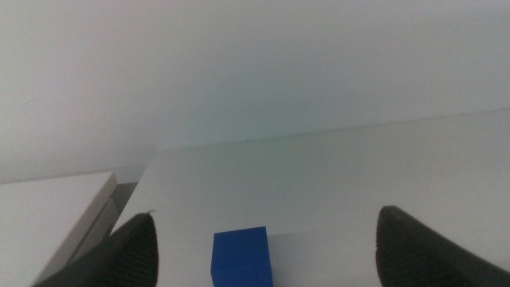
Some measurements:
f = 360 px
For alignment with the small blue cube, the direction of travel is left.
The fingertips would draw even with the small blue cube after a forward move of 14.8 cm.
For pointing at the small blue cube, the required shift in the wrist image is down.
